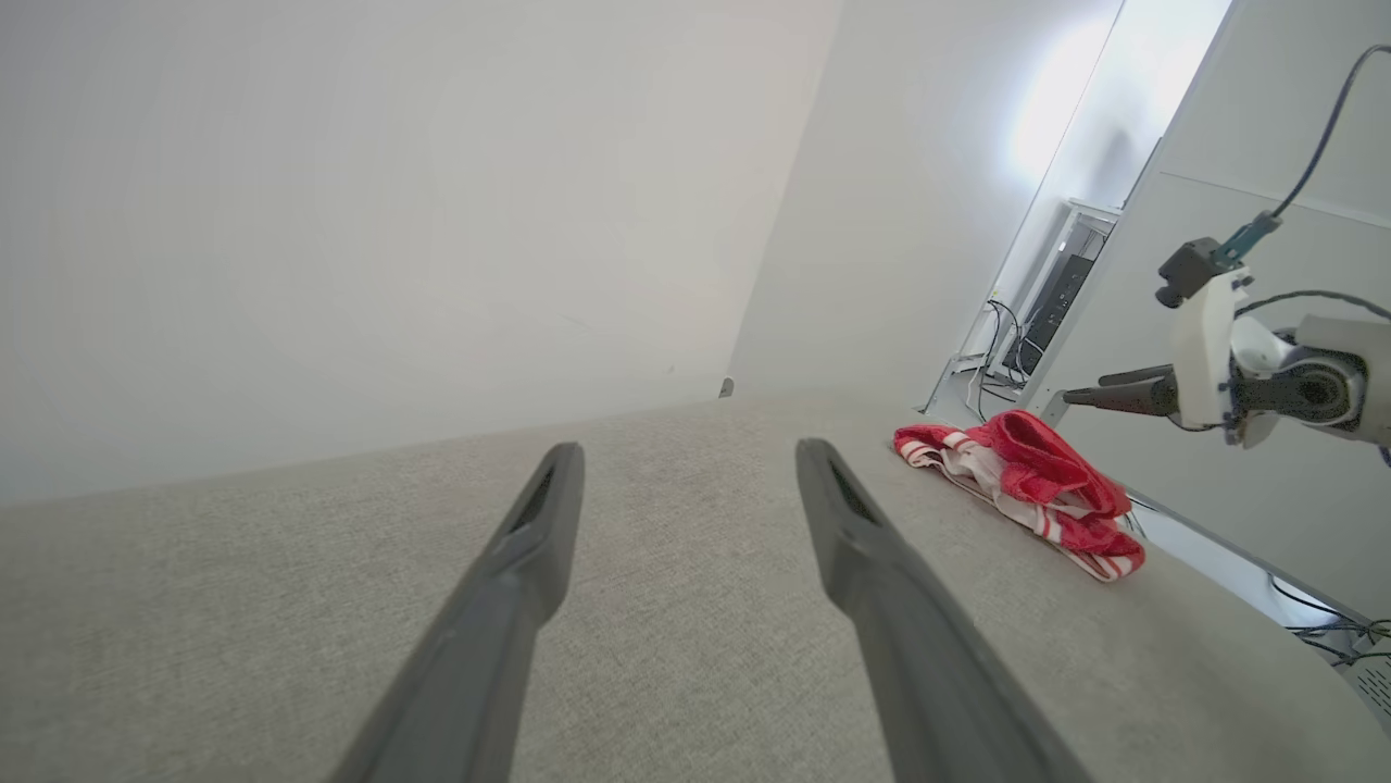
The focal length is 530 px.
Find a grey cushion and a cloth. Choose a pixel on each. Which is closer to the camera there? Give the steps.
Grey cushion: pixel (220, 601), depth ≈ 18.5 cm
Cloth: pixel (1006, 460), depth ≈ 39.3 cm
Compare the depths: 18.5 < 39.3
Answer: grey cushion
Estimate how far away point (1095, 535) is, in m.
0.354
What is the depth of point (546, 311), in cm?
47.4
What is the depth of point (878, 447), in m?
0.436
